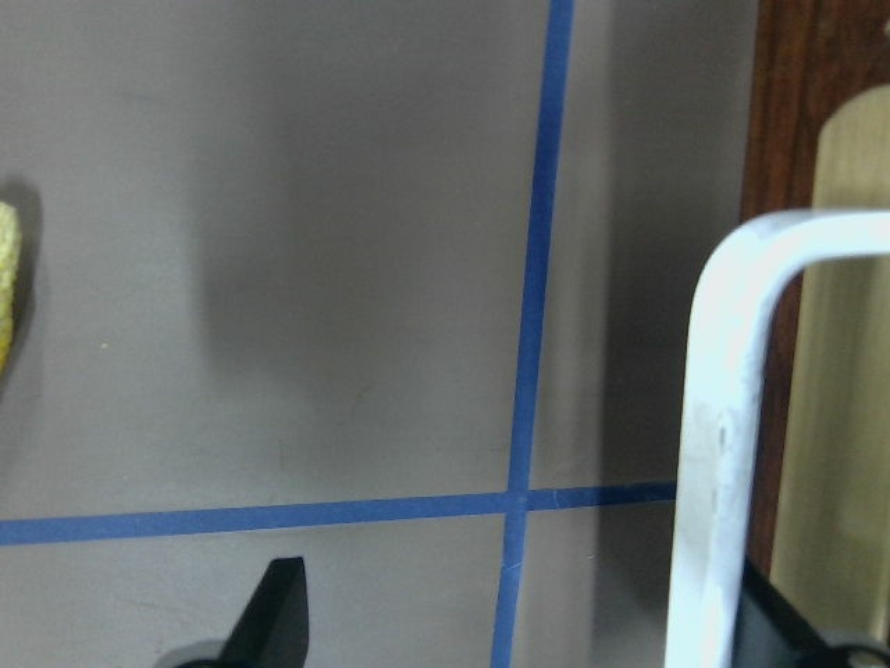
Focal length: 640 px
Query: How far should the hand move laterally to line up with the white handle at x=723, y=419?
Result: It's 1.8 inches right.
